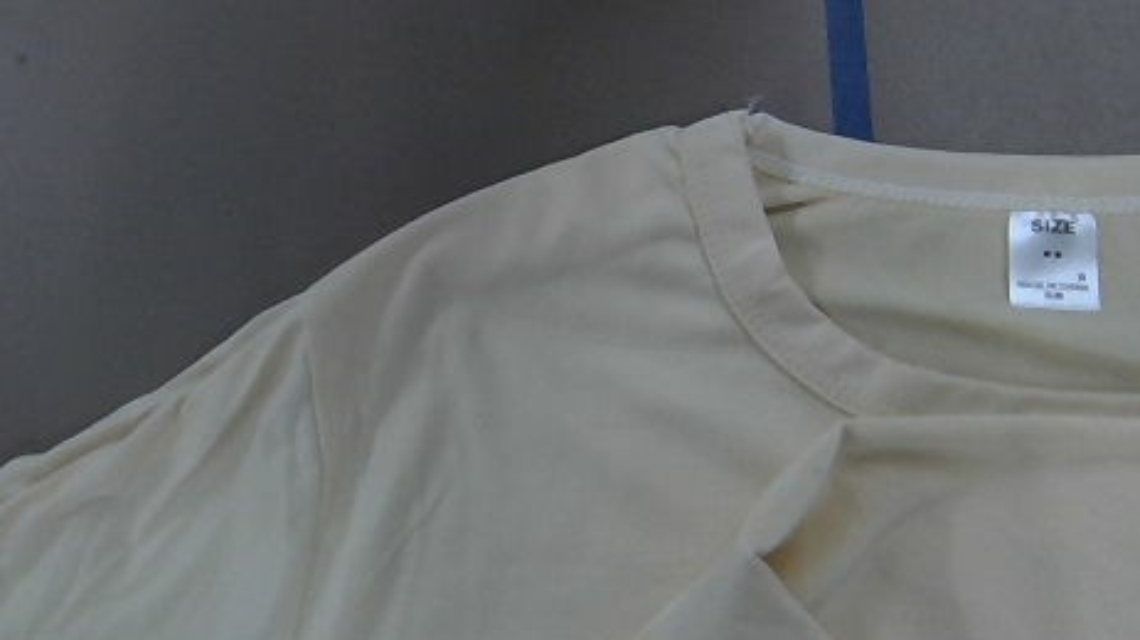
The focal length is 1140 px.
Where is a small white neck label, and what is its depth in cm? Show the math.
Position in the image: (1050, 242)
Edge pixels: (1055, 212), (1055, 308)
Size in the image = 308 - 212 = 96 px
Real size ≈ 2.5 cm
Depth = focal length · real size / size in the image = 1140 · 2.5 / 96 = 29.7 cm
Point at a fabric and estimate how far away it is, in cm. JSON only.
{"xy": [668, 488], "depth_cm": 29.8}
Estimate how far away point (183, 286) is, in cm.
36.0
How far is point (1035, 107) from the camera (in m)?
0.30
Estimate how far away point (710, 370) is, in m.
0.30
